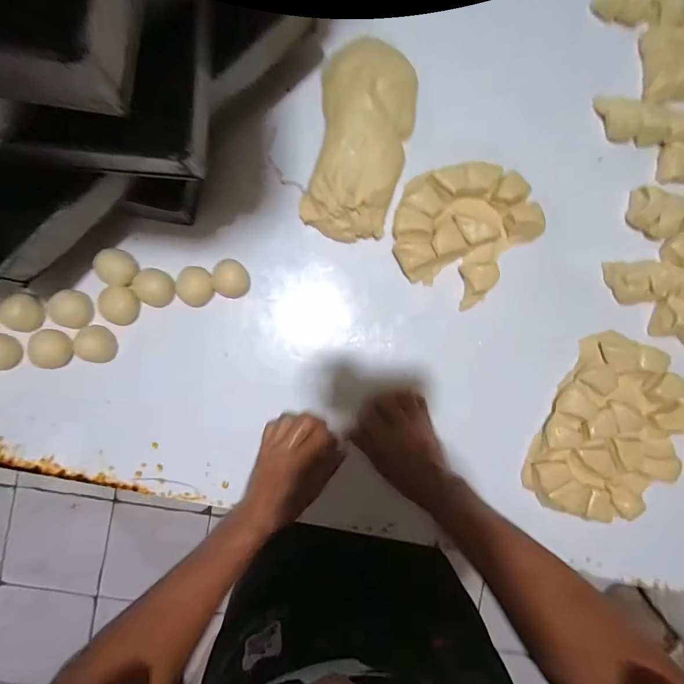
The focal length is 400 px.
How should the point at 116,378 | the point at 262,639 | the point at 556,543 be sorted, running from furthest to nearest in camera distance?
1. the point at 556,543
2. the point at 116,378
3. the point at 262,639

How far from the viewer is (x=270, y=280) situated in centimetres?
52.0

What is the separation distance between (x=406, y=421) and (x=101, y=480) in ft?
1.28

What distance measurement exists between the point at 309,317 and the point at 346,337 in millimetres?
55

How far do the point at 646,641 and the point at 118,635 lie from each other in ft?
1.34

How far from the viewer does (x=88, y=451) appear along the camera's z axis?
497mm

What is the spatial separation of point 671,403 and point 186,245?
0.66 meters

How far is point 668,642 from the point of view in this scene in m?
1.17

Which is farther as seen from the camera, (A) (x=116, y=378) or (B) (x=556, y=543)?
(B) (x=556, y=543)

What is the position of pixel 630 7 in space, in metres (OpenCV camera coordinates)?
(0.380, -0.441, 0.521)

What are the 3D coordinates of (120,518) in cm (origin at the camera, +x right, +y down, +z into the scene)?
(-71.4, 56.9, 127.6)

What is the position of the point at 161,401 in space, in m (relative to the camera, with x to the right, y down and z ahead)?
(-0.232, 0.077, 0.508)

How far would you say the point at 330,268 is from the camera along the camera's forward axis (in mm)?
516

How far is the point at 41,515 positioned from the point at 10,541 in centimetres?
11.3

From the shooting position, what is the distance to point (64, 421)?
0.49 m

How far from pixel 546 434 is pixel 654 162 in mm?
390

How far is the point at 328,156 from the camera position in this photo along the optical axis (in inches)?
19.12

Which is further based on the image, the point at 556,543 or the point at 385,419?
the point at 556,543

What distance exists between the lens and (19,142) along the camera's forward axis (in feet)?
1.08

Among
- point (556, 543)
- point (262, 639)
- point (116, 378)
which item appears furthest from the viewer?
point (556, 543)

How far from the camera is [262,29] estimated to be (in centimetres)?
40.7

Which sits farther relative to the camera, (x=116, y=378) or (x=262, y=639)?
(x=116, y=378)

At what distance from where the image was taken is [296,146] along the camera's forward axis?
0.51m
